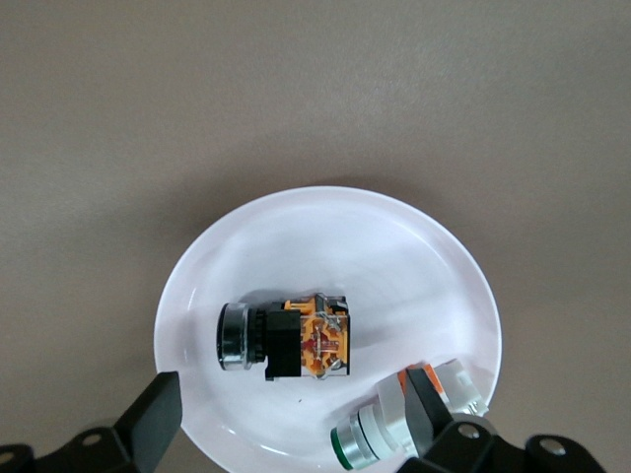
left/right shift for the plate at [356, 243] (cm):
3.3 to the right
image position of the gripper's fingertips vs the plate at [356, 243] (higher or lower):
lower
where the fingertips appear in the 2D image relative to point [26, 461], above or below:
above
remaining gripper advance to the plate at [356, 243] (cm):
5.3
